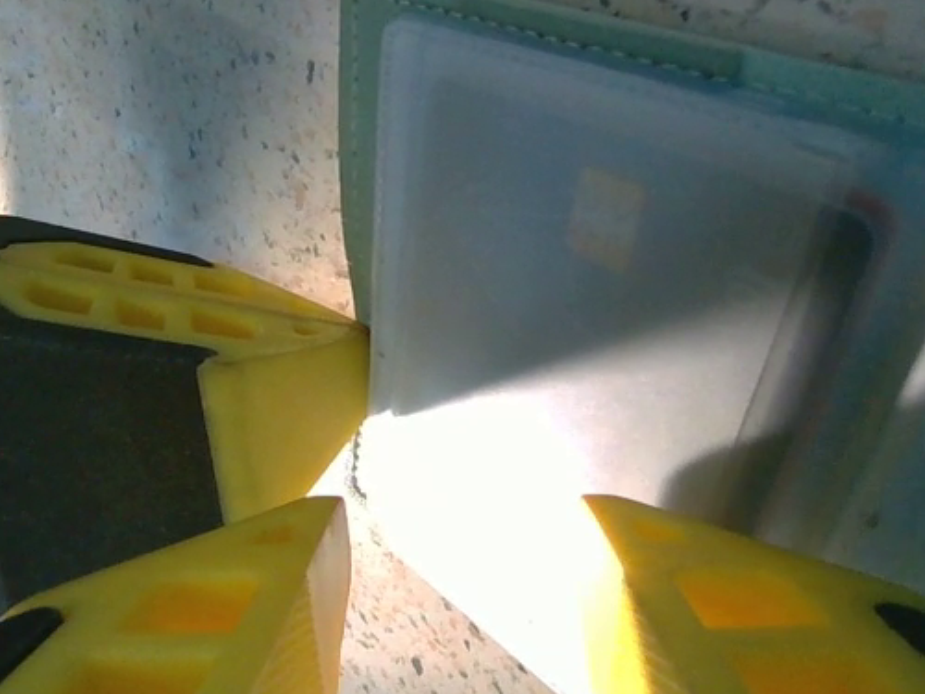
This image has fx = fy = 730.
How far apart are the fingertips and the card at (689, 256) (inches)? Roughly 1.8 inches.
